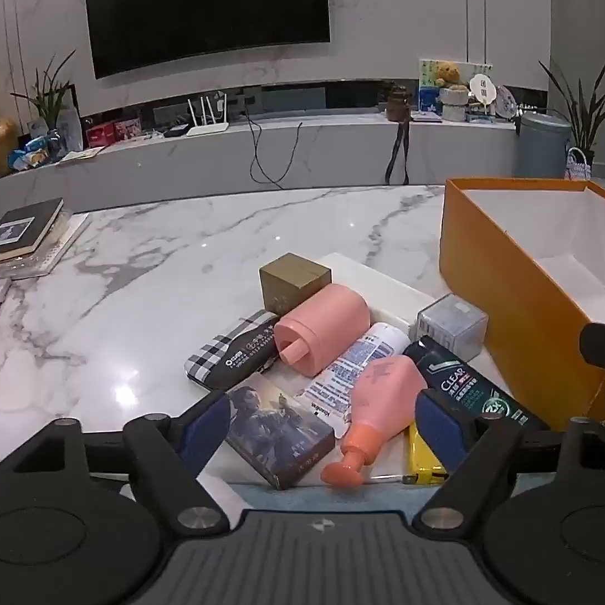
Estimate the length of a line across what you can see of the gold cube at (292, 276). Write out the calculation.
Real span ≈ 6.2 cm
Edge pixels: (263, 297), (314, 262)
Span in pixels = √((314 - 263)² + (297 - 262)²) = 62 px
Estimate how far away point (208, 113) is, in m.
1.85
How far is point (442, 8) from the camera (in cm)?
158.4
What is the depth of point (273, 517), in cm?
6.1
